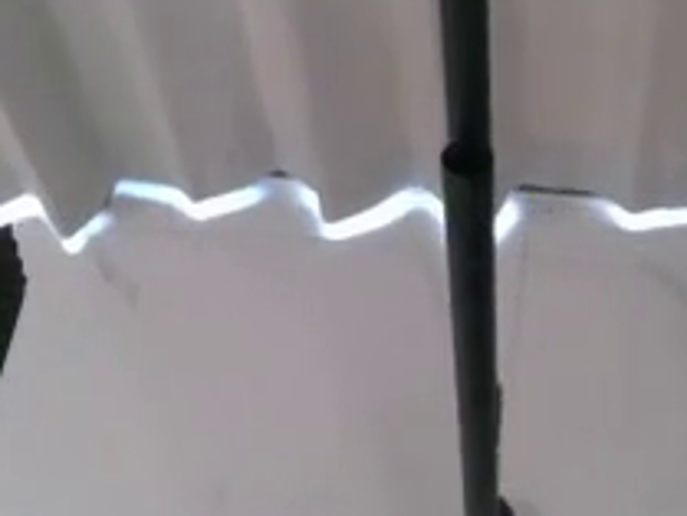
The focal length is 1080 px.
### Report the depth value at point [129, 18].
4.4 feet

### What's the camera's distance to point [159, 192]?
5.1 feet

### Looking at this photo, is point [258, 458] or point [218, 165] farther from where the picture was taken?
Point [218, 165]

